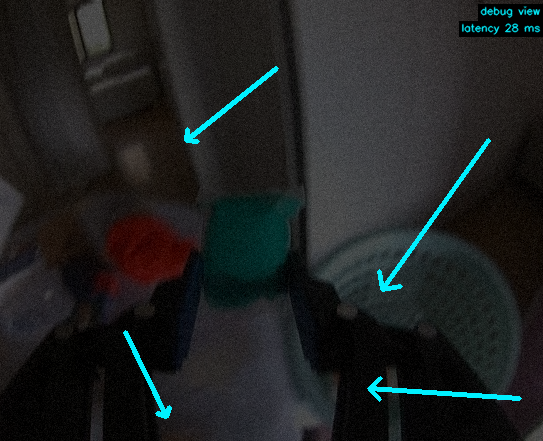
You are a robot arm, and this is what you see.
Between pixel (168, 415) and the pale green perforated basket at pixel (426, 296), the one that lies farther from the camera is the pale green perforated basket at pixel (426, 296).
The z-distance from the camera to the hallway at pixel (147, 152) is 87.9 inches.
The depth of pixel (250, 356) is 8.7 inches.
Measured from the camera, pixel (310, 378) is 8.4 inches away.
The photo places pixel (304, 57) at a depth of 16.0 inches.
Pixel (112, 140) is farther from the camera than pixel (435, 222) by 58.3 inches.
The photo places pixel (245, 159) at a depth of 39.7 inches.
